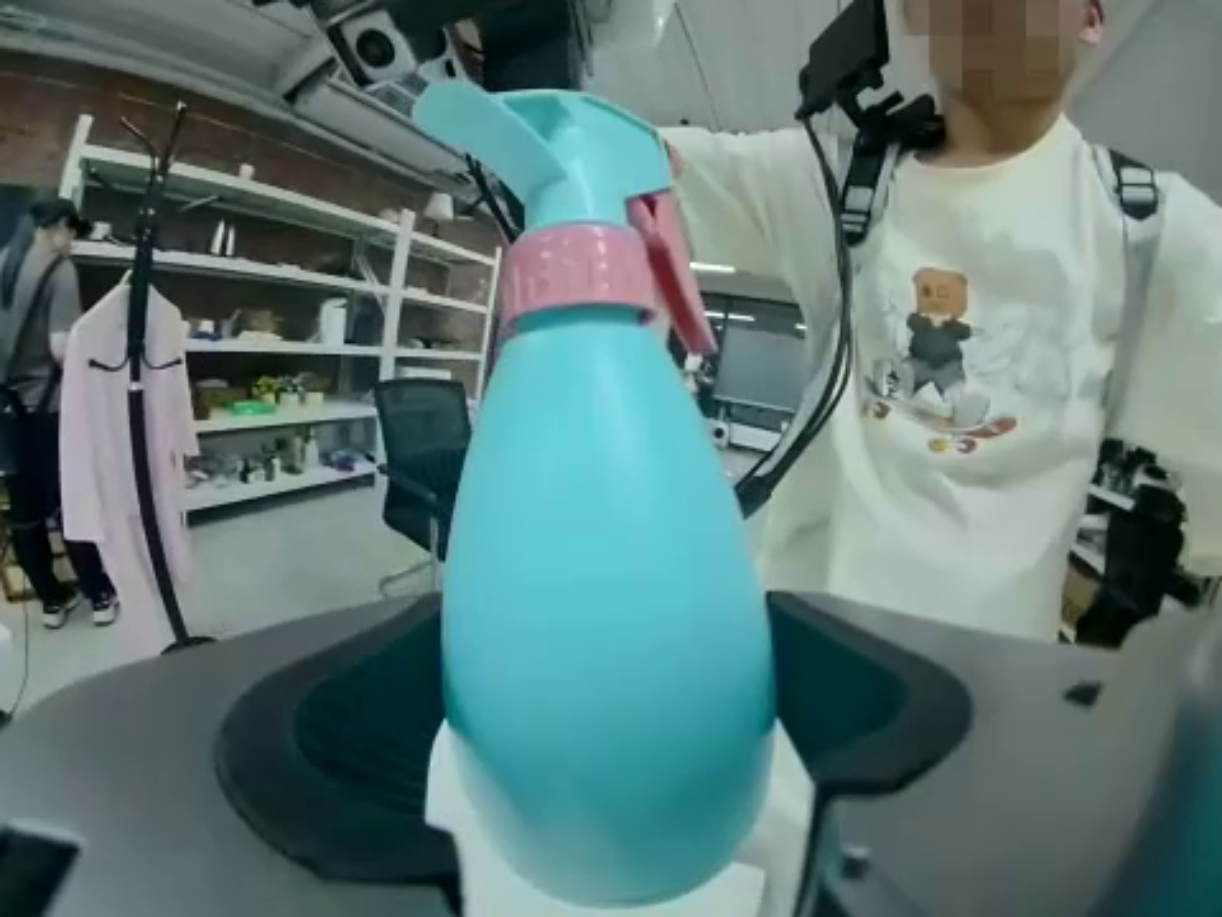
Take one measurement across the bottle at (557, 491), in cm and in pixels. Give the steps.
Actual span ≈ 5.0 cm
Edge pixels: (459, 497), (726, 483)
Apparent span = sqrt((726 - 459)^2 + (497 - 483)^2) = 267 px
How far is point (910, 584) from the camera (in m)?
0.198
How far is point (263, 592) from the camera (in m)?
1.252
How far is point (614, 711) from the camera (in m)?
0.049
